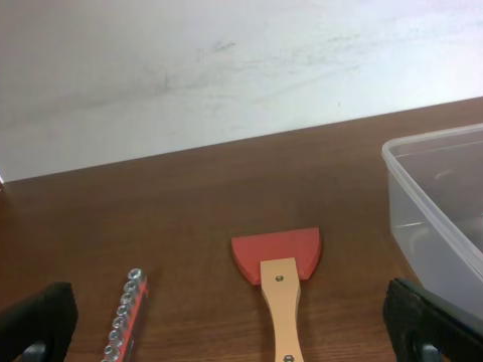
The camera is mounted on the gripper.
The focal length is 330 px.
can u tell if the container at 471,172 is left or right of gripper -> right
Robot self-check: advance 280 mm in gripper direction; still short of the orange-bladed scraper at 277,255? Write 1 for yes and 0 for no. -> 0
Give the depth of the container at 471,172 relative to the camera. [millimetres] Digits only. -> 304
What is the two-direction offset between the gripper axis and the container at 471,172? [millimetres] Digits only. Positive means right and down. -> [225, 54]
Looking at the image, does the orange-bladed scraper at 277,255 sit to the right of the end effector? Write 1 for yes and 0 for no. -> 1
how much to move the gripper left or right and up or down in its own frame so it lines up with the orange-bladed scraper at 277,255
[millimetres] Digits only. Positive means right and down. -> [45, 141]
